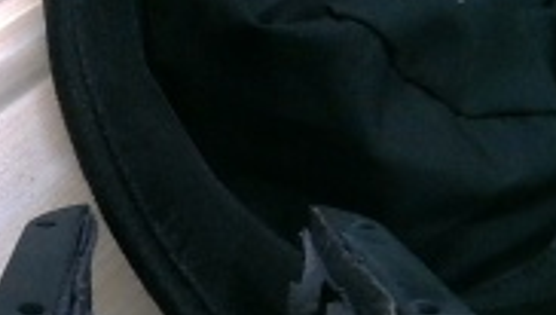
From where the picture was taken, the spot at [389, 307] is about 8 cm away.
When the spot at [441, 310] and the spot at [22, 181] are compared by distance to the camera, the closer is the spot at [441, 310].
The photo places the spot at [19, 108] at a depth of 19 cm.
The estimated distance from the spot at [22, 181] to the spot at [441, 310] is 13 cm.
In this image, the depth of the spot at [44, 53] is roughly 20 cm.
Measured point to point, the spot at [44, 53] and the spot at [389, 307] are 16 cm apart.
